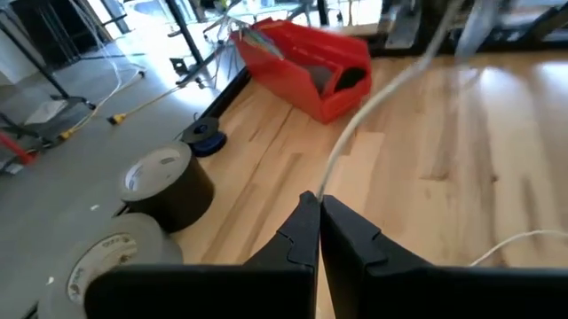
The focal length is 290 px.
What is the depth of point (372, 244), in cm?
6.6
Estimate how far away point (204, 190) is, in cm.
39.7
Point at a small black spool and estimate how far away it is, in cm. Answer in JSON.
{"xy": [204, 137], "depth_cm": 47.5}
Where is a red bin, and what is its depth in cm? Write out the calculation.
Pixel: (311, 47)
Opposite edges: (290, 103), (309, 28)
Apparent size = √((309 - 290)² + (103 - 28)²) = 77 px
Physical size ≈ 14.1 cm
Distance = focal length · physical size / apparent size = 290 · 14.1 / 77 = 53.1 cm
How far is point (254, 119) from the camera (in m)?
0.532
